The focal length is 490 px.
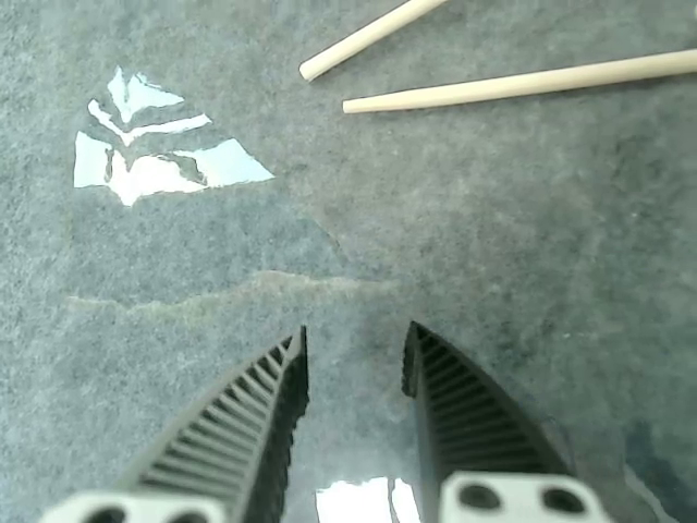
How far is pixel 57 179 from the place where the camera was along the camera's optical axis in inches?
7.83

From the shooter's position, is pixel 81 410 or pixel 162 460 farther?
pixel 81 410

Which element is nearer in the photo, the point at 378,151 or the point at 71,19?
the point at 378,151

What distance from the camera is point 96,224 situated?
188mm

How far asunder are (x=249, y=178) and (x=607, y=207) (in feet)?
0.366

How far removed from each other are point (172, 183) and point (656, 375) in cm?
16.3

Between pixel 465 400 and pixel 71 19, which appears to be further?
pixel 71 19

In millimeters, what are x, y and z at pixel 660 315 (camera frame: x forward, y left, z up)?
(126, -80, -13)

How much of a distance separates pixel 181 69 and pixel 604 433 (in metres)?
0.186

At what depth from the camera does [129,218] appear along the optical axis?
7.25 inches

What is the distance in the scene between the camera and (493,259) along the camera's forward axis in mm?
141

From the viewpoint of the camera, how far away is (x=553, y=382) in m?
0.131

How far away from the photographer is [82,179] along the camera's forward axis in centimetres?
19.5

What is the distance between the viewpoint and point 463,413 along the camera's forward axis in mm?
96

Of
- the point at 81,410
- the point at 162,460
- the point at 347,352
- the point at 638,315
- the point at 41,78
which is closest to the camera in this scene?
the point at 162,460

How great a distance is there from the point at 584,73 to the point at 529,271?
2.30 inches

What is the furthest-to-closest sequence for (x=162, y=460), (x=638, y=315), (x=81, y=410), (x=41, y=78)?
(x=41, y=78) > (x=81, y=410) > (x=638, y=315) > (x=162, y=460)

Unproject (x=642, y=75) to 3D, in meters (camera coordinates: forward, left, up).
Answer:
(0.137, -0.082, 0.052)

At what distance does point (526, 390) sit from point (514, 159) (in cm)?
6.6

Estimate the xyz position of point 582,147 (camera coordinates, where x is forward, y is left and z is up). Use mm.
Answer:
(139, -66, 33)

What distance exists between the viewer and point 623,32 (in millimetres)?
142

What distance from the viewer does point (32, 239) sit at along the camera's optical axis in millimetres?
198

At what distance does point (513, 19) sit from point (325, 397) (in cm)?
12.9
